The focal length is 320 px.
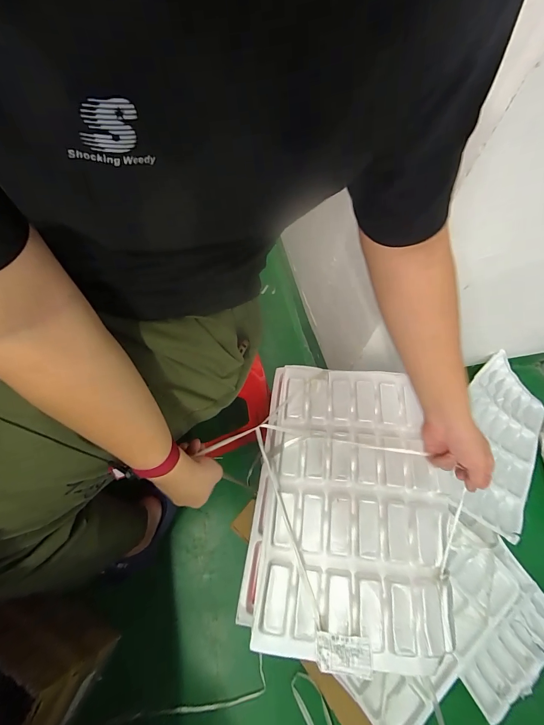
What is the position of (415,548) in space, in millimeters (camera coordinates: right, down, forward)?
(224, 291, 503)

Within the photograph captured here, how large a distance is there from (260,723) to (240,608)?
0.433 meters

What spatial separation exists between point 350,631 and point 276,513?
18.4 centimetres

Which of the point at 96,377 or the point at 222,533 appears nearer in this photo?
the point at 96,377

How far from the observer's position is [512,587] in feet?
2.673

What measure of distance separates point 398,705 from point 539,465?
0.783m

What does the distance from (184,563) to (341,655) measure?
1.683 feet

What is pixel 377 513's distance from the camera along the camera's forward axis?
0.524 meters

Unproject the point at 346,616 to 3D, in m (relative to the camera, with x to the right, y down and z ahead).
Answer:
(0.107, 0.367, 0.467)

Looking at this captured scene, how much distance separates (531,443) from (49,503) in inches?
48.96

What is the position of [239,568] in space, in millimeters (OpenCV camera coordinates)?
(-85, 543, 852)

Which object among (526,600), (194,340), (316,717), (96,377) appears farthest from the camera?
(526,600)

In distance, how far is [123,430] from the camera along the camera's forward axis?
12.47 inches

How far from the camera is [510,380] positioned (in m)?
1.049

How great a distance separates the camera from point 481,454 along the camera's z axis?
0.449 meters

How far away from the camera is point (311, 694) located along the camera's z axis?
73.1 cm

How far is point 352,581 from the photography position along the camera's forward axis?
489 millimetres

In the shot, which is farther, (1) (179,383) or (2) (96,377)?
(1) (179,383)

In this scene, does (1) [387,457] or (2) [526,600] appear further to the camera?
(2) [526,600]

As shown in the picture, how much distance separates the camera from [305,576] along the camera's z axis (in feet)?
1.592

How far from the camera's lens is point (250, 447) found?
1.029 meters

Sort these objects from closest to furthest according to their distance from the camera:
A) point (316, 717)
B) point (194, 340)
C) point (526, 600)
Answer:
point (194, 340) → point (316, 717) → point (526, 600)

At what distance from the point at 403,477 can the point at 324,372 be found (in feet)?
0.796
